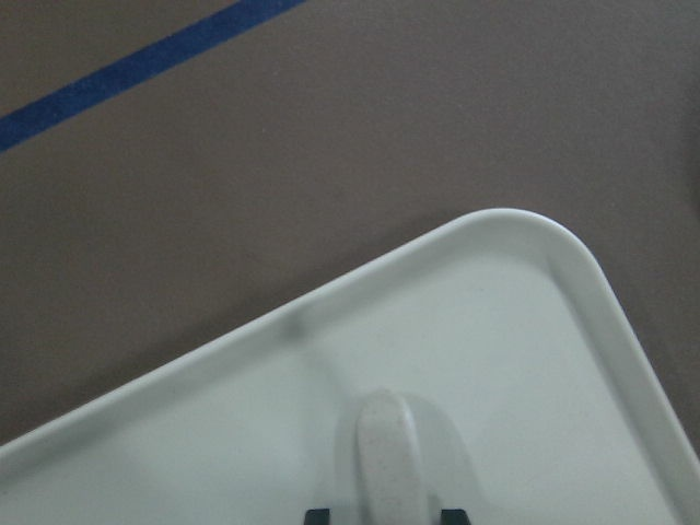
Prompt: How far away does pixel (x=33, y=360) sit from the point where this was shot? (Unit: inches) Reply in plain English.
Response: From the viewpoint of this photo, pixel (x=33, y=360) is 6.0 in away.

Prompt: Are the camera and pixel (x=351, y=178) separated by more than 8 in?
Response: No.

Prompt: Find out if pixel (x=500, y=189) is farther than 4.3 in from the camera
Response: Yes.

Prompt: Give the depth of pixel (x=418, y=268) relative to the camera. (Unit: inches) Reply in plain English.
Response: In this image, the depth of pixel (x=418, y=268) is roughly 6.3 in.

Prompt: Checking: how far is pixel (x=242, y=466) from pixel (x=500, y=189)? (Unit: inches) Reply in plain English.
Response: The vector from pixel (x=242, y=466) to pixel (x=500, y=189) has a length of 4.7 in.

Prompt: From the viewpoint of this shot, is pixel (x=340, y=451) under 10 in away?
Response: Yes.

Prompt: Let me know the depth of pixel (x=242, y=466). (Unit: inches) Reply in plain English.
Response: The image puts pixel (x=242, y=466) at a depth of 6.1 in.

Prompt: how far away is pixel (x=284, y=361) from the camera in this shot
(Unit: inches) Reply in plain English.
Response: Judging by eye, pixel (x=284, y=361) is 6.2 in from the camera.

